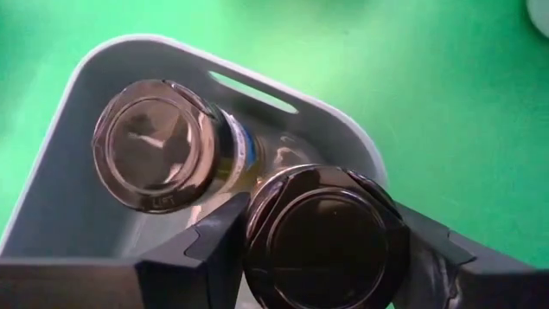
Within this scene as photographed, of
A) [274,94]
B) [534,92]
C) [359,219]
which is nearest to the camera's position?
[359,219]

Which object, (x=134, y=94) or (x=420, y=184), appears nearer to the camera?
(x=134, y=94)

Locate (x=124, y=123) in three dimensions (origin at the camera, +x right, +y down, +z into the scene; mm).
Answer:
(-50, -10, 94)

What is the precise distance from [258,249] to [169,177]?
0.038 metres

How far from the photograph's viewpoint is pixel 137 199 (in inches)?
3.64

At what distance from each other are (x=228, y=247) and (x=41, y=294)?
0.043 m

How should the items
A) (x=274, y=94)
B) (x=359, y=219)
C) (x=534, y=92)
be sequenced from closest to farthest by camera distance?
(x=359, y=219), (x=274, y=94), (x=534, y=92)

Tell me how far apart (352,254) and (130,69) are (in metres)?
0.130

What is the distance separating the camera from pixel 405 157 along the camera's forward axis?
189 millimetres

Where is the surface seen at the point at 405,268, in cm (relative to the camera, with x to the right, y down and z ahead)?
(3.4, 3.0, 7.2)

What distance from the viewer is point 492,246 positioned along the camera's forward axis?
0.183 m

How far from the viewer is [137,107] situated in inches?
3.67

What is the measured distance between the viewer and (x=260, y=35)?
0.199m

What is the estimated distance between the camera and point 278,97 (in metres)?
0.123

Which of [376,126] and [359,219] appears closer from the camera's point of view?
[359,219]

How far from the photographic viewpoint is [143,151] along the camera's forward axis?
0.304 feet

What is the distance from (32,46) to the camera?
217 mm

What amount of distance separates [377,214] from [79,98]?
0.138 metres

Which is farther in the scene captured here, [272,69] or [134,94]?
[272,69]

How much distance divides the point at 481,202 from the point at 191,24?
9.33 inches

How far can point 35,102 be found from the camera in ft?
0.712

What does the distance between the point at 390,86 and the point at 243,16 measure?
0.115 m

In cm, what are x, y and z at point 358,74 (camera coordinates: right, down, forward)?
(5.8, -5.5, 19.2)
